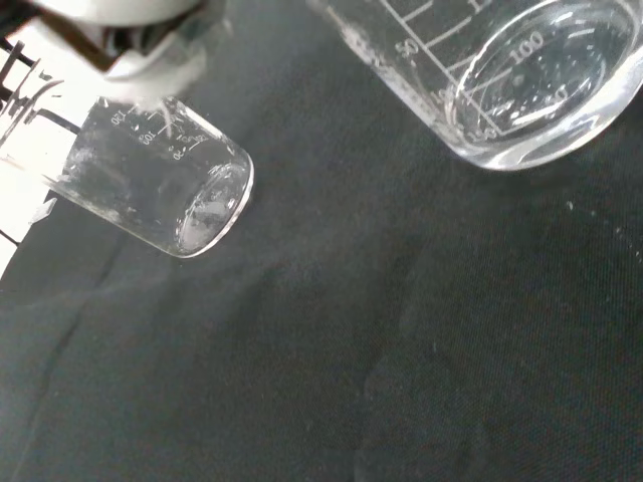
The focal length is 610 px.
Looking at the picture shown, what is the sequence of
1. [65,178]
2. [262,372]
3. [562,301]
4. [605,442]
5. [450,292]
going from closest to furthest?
[605,442]
[562,301]
[450,292]
[262,372]
[65,178]

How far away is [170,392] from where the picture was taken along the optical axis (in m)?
0.241

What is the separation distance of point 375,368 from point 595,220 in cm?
6.9

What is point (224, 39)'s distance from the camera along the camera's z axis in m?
0.426

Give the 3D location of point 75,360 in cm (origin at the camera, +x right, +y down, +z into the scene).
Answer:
(-12.9, 6.2, 32.2)

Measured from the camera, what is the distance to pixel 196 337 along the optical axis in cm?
24.9

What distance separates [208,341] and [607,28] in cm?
17.2

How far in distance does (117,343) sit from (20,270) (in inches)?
9.58

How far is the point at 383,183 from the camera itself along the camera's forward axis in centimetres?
21.4

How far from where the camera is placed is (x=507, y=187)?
0.172m

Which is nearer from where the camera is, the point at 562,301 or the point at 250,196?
the point at 562,301

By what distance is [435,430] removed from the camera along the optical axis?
148mm

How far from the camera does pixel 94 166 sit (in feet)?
0.817

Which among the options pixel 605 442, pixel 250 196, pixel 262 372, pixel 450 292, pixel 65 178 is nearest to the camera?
pixel 605 442

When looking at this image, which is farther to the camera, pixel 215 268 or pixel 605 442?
pixel 215 268

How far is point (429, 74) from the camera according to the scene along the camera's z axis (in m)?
0.150

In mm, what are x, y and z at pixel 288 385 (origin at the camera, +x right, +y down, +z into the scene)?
(-11, 45, 193)

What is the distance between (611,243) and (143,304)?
0.223 m

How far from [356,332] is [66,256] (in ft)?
1.016

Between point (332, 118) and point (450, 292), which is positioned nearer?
point (450, 292)

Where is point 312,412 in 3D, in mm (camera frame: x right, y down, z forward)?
(-3, 50, 180)

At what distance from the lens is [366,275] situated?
0.639 ft

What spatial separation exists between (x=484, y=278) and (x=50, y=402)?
0.824 feet
